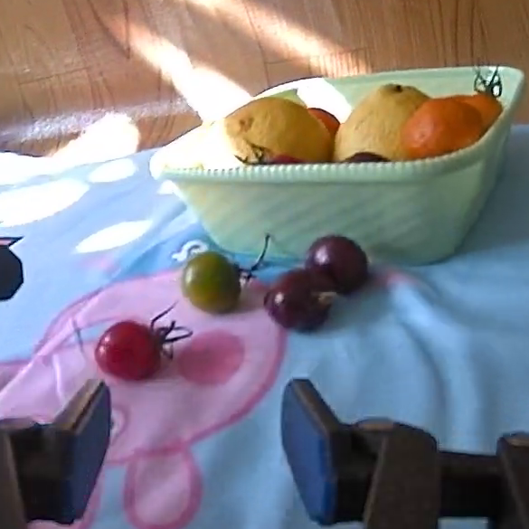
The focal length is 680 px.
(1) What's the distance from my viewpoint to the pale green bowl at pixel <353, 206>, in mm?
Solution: 281 mm.
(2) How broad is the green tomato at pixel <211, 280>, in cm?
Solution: 2.8 cm.
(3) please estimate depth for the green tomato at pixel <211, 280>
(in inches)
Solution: 11.5 in.
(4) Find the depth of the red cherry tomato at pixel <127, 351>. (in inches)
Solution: 10.4 in.
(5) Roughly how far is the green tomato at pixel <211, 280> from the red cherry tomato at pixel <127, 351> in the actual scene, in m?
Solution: 0.051 m.
